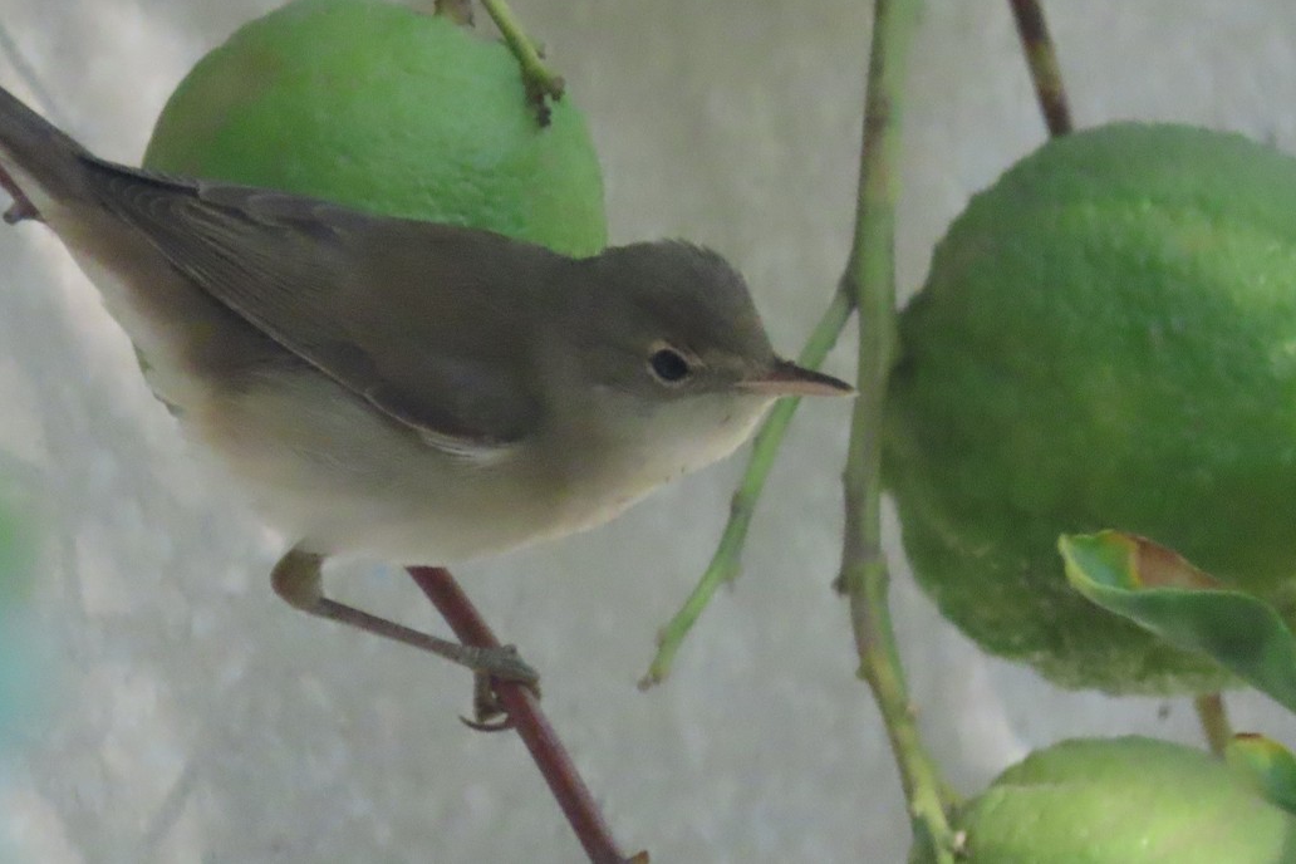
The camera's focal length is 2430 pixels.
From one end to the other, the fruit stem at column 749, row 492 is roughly 6 cm.
